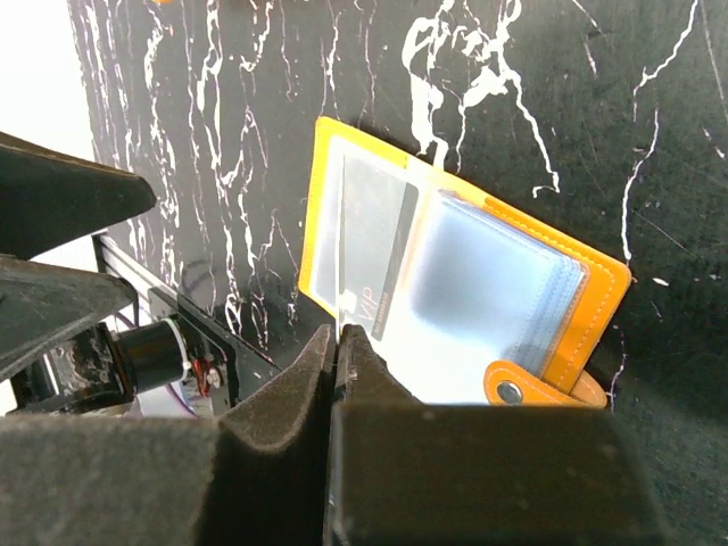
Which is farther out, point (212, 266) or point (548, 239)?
Point (212, 266).

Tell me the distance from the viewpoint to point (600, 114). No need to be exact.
6 in.

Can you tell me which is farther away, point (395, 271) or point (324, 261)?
Point (324, 261).

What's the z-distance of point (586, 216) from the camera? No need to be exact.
6 in.

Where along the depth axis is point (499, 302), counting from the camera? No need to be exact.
7 in.

